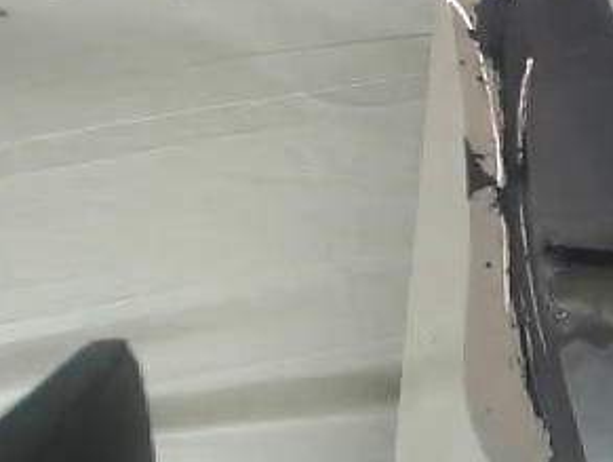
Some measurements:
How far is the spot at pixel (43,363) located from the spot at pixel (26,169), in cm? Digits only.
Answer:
39.8
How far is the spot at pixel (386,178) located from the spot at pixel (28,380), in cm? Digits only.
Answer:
50.4
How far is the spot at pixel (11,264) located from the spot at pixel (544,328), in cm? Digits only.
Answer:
65.8
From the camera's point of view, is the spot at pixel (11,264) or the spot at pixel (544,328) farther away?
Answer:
spot at pixel (11,264)
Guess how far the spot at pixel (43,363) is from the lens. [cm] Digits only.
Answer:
116.4
